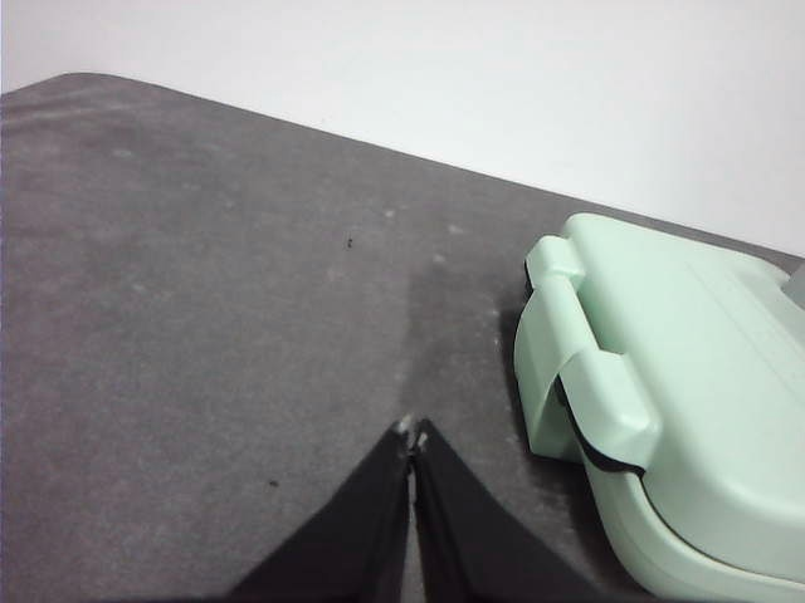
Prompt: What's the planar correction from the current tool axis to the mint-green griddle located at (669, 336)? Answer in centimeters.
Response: right 12.1 and down 3.9

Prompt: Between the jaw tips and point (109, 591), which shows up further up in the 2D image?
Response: the jaw tips

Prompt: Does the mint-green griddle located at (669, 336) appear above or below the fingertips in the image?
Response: above

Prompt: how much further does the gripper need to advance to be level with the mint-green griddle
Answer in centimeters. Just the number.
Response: 14.4

